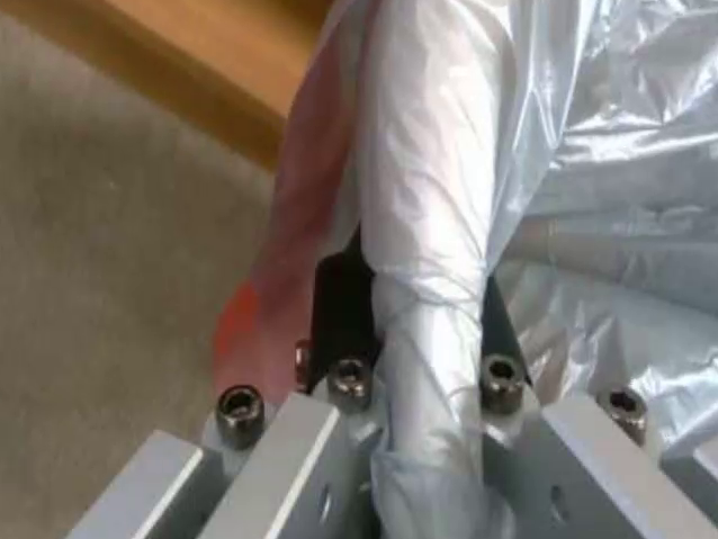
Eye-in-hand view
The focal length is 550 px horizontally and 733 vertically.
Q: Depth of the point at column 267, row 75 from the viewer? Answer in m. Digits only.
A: 0.378
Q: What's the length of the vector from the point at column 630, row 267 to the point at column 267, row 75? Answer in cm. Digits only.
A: 25.9
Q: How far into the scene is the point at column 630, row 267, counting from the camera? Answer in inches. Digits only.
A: 8.0
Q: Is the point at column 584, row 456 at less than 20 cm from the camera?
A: yes
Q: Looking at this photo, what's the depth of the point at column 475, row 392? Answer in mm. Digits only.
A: 103
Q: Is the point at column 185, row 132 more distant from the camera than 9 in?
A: yes
